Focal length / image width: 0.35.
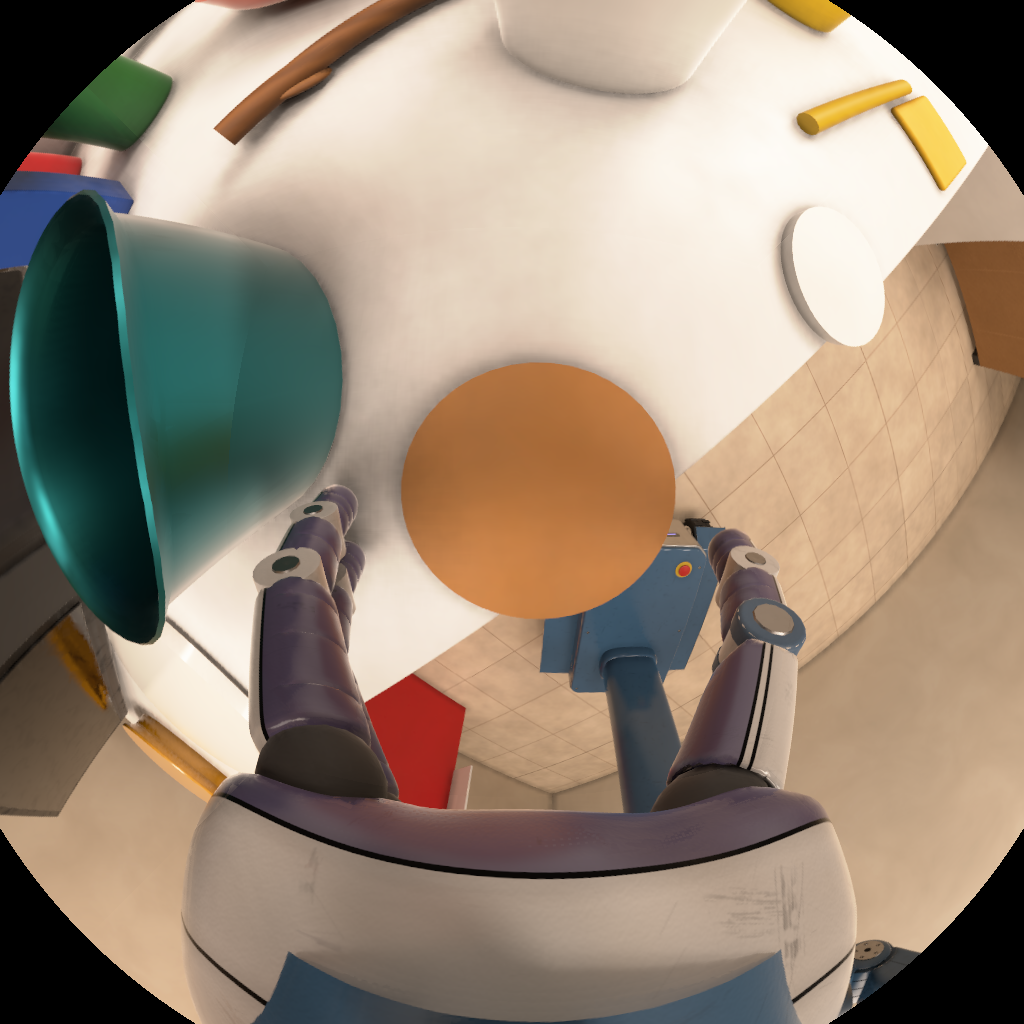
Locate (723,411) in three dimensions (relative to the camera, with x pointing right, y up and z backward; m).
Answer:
(0.078, 0.037, -0.115)

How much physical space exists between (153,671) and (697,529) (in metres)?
1.155

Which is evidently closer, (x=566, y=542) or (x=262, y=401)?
(x=262, y=401)

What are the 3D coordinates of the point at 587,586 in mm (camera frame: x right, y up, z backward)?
(30, -29, -139)

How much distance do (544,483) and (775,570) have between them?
8.3 centimetres

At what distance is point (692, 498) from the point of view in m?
1.067

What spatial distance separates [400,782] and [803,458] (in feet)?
6.075

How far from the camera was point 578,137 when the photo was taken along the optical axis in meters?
0.077

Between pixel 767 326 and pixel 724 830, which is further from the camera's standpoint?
pixel 767 326

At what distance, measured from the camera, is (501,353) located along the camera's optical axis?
11.3 cm

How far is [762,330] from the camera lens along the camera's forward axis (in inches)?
3.96

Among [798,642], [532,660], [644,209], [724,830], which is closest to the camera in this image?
[724,830]

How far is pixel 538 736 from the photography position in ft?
5.352

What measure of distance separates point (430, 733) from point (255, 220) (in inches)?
63.66

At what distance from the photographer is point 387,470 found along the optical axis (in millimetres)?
133

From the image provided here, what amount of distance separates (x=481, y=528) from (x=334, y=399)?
2.80 inches

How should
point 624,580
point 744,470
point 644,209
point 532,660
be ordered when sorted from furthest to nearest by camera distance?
point 532,660 > point 744,470 > point 624,580 > point 644,209

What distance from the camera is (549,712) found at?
60.37 inches

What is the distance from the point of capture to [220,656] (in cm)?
20.0

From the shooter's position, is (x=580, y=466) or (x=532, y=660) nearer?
(x=580, y=466)

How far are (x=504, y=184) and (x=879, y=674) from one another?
2179 millimetres

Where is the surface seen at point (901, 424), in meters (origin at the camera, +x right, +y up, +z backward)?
(1.640, 0.368, -0.855)

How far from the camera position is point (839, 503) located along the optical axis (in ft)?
3.364
